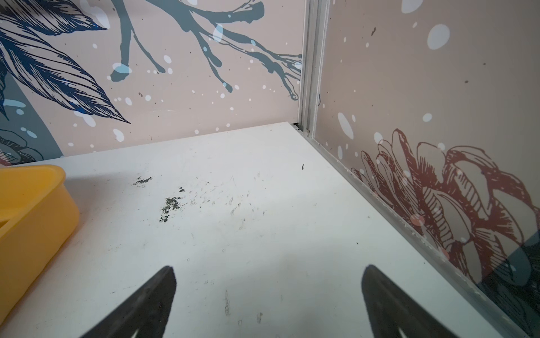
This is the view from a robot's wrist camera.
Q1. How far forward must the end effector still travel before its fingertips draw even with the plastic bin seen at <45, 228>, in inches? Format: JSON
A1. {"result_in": 3.4}

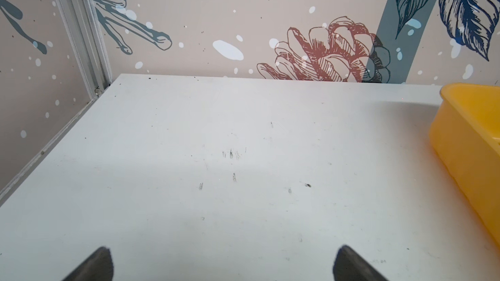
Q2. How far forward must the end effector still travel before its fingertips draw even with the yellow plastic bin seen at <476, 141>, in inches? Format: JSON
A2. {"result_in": 5.0}

